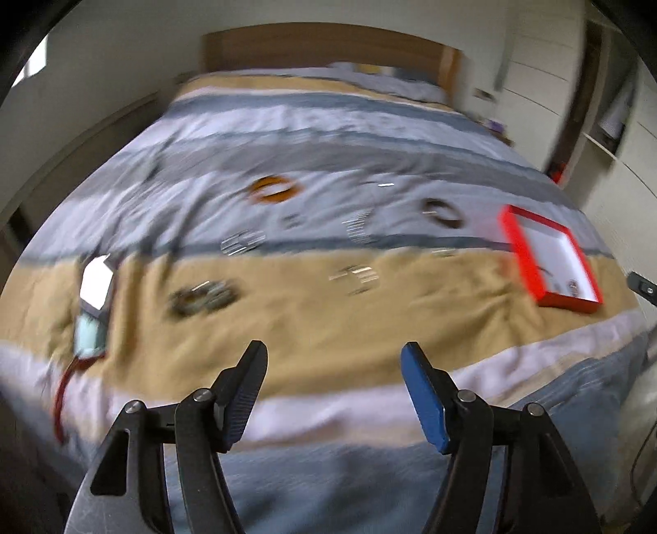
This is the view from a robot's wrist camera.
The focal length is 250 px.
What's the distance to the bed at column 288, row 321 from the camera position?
24.4 cm
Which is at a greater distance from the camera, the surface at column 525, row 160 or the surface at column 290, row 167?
the surface at column 525, row 160
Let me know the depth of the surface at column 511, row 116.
135.7 cm
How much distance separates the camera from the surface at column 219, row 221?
32.9 cm
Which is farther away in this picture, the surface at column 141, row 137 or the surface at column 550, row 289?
the surface at column 141, row 137
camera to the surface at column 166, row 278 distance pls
26.3 cm
